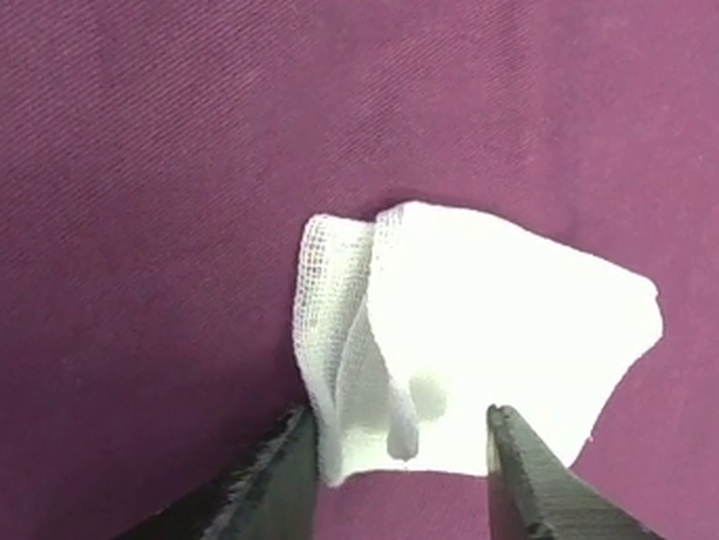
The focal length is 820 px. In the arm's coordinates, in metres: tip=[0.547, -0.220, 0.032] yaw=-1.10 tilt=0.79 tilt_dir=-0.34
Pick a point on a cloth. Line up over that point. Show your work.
Cloth: at (438, 314)
Spot straight below the gripper: (379, 398)
Gap right in the image ≈ 0.013 m
Gap up in the image ≈ 0.015 m
Image right, in the arm's axes = (cos(yaw), sin(yaw)) = (cos(-1.10), sin(-1.10)) = (0.454, -0.891)
Image up, in the arm's axes = (-sin(yaw), cos(yaw)) = (0.891, 0.454)
Move = gap right × image right + gap up × image up = 0.013 × (0.454, -0.891) + 0.015 × (0.891, 0.454) = (0.019, -0.005) m
New position = tip + move = (0.547, -0.220) + (0.019, -0.005) = (0.566, -0.225) m
Length of the move = √(0.019² + (-0.005)²) = 0.01965 m
Lined up before moving (within 0.02 m)? 0.01965 < 0.02, so yes
